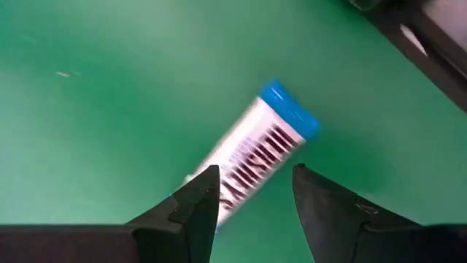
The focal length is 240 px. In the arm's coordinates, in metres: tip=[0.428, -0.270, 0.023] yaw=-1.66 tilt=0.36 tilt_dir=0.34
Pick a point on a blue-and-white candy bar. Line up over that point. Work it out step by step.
Blue-and-white candy bar: pixel (257, 148)
Going straight down, the gripper lands at: (258, 171)
Offset right in the picture ≈ 0.000 m
Offset up in the picture ≈ 0.012 m
Picture right, in the arm's axes = (cos(yaw), sin(yaw)) = (cos(-1.66), sin(-1.66)) = (-0.089, -0.996)
Picture up, in the arm's axes = (-sin(yaw), cos(yaw)) = (0.996, -0.089)
Move = offset right × picture right + offset up × picture up = 0.000 × (-0.089, -0.996) + 0.012 × (0.996, -0.089) = (0.012, -0.001) m
Target = tip + move = (0.428, -0.270) + (0.012, -0.001) = (0.440, -0.271) m
Distance to move = √(0.012² + (-0.001)²) = 0.012 m
Lined up before the move (within 0.02 m)? 0.012 < 0.02, so yes
